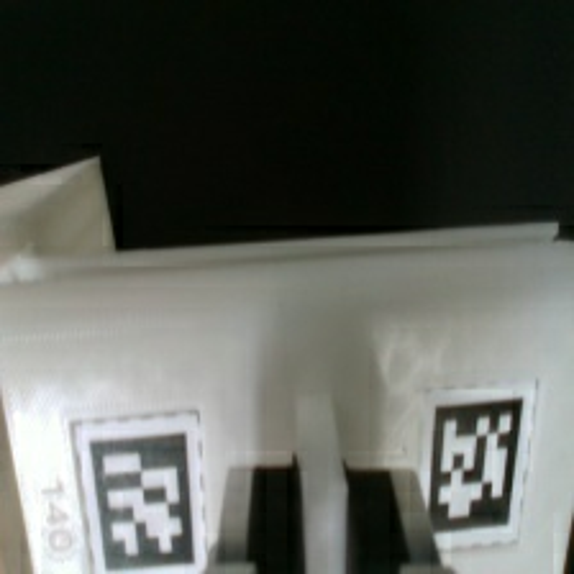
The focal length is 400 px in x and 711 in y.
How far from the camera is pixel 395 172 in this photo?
148 millimetres

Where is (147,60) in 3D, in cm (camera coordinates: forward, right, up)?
(13.4, -4.8, 4.1)

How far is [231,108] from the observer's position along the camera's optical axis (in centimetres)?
13.9

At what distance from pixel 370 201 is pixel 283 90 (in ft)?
0.128

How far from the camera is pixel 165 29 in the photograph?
13.3cm

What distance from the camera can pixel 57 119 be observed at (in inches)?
5.32

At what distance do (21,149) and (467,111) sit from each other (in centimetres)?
15.4

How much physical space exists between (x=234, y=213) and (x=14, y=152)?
74 mm

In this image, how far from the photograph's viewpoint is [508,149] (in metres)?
0.149

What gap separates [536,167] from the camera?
15.1cm

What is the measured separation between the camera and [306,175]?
5.72 inches

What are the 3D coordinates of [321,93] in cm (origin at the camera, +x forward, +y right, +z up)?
(14.1, 1.1, 3.7)

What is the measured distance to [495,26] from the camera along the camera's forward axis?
141 mm

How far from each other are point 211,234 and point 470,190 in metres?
0.096

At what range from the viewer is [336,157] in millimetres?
145

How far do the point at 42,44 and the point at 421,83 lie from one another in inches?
4.98

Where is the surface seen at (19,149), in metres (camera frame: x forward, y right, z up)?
(0.136, -0.091, 0.025)

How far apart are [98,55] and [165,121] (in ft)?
0.077
